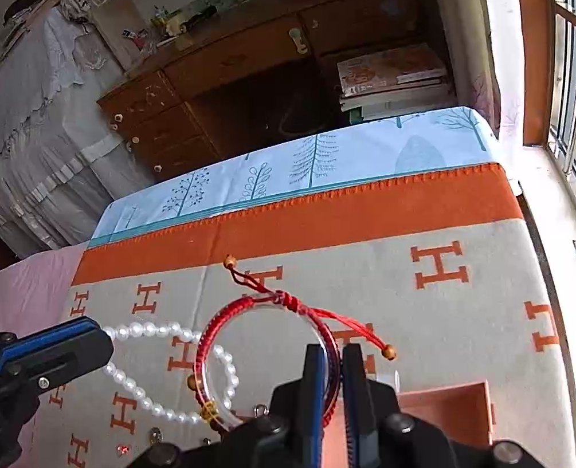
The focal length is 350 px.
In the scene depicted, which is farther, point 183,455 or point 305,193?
point 305,193

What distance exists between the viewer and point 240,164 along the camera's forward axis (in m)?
0.520

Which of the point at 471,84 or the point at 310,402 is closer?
the point at 310,402

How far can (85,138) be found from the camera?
125.2 centimetres

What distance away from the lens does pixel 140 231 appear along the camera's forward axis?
529mm

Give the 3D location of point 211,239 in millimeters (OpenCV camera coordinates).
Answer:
(-97, 6, 437)

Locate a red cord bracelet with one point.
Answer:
(238,320)

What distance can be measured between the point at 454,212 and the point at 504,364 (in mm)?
156

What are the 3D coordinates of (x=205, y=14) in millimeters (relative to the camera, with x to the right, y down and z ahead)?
(-389, -964, 1295)

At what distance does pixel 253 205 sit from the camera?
44.5cm

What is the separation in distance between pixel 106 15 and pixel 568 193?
1771 mm

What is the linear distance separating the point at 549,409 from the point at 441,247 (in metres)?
0.172

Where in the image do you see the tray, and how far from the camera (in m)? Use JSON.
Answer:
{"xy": [445, 412], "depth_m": 0.206}

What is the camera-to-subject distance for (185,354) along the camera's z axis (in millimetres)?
344

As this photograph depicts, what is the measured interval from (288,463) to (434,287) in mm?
244

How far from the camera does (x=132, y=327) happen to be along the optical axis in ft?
1.267

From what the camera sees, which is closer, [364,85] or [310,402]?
[310,402]

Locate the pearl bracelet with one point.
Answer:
(147,401)

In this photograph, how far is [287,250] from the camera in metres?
0.371

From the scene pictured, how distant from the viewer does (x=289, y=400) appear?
88 mm
